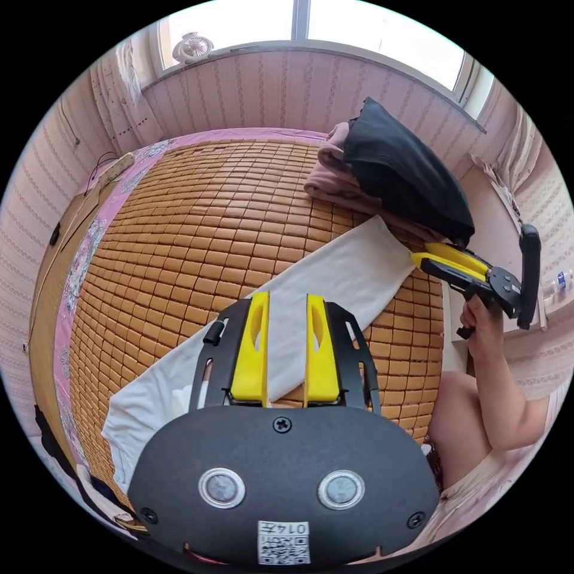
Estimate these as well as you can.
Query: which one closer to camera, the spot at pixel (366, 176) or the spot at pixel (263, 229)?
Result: The spot at pixel (366, 176) is closer.
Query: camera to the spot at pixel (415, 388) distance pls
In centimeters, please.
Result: Its depth is about 20.9 centimeters.
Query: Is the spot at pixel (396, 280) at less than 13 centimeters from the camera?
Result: No
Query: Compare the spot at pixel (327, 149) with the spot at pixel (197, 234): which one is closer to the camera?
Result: Looks like the spot at pixel (327, 149).
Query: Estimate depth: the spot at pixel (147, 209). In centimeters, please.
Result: 30.6 centimeters, roughly.
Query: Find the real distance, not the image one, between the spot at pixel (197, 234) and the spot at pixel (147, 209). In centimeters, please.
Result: Just about 21.8 centimeters.
